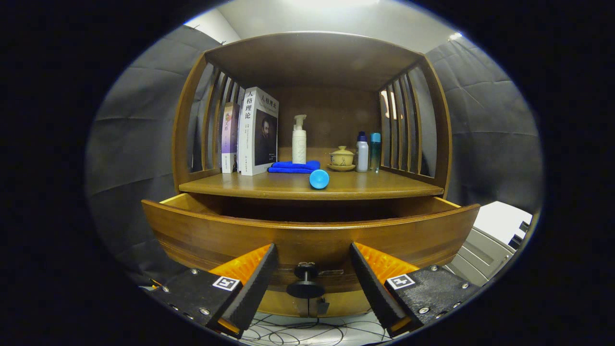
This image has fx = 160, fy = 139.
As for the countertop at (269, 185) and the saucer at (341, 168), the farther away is the saucer.
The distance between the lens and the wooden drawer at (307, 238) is 14.1 centimetres.
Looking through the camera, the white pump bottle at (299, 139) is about 45.4 centimetres away.
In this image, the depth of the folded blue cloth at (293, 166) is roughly 42.4 centimetres.
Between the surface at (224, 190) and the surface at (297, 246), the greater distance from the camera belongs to the surface at (224, 190).
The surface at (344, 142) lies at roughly 56.5 centimetres from the camera.
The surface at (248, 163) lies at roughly 36.4 centimetres from the camera.
